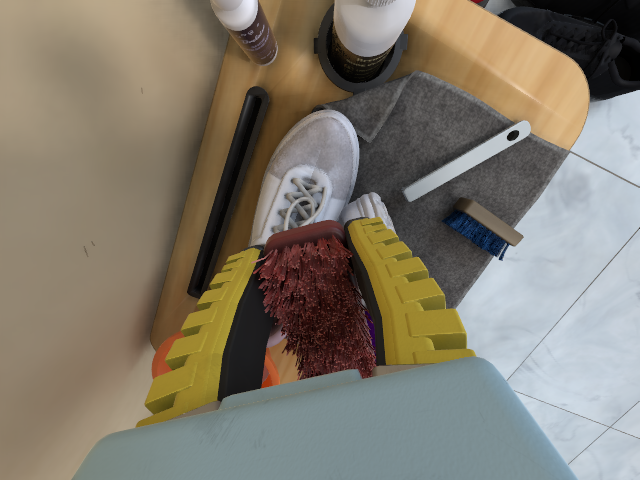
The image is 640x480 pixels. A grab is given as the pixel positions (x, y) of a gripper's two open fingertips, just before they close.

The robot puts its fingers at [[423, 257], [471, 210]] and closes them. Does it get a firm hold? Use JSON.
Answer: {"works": false, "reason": "finger_hits_object"}

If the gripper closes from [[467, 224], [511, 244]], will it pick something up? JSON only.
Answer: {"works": false, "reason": "finger_hits_object"}

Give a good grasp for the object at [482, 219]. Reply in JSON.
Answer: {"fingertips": [[460, 244], [493, 206]]}

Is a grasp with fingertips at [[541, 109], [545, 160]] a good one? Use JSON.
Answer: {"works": false, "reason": "misses"}

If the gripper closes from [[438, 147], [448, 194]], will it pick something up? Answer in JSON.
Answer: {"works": true}

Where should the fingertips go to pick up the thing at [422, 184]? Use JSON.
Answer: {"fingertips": [[455, 144], [467, 177]]}

